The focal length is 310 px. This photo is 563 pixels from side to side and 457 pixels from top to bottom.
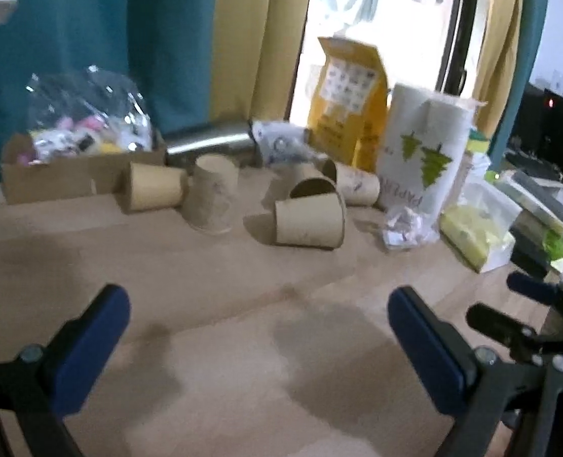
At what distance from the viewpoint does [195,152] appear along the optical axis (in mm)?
475

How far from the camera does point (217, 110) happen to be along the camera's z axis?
0.517 meters

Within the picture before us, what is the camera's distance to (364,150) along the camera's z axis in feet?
1.698

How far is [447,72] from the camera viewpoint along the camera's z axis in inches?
40.61

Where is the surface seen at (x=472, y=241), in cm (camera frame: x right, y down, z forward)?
(30.2, 2.6, 42.5)

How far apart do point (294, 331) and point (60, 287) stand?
0.812 ft

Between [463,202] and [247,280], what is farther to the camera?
[463,202]

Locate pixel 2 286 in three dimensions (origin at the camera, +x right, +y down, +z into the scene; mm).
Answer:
(-299, 72, 232)

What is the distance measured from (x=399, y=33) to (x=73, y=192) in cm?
188.1

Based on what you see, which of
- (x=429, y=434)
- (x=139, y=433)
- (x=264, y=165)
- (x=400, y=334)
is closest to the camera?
(x=400, y=334)

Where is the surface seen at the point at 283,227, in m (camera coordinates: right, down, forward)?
(0.002, -0.001, 0.378)

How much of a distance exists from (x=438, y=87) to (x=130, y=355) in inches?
54.56

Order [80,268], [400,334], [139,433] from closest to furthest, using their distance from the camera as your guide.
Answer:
1. [400,334]
2. [139,433]
3. [80,268]

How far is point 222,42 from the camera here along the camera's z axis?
42.1cm

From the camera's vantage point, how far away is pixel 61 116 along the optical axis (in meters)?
0.355

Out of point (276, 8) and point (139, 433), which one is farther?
point (276, 8)

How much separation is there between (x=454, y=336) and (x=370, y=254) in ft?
1.144

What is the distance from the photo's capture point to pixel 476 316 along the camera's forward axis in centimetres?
17.2

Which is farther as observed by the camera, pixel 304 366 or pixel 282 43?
pixel 282 43

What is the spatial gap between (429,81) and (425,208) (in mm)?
1307

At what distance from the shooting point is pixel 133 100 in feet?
1.390

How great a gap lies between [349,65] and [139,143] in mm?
385

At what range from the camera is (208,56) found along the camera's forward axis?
42.6 centimetres
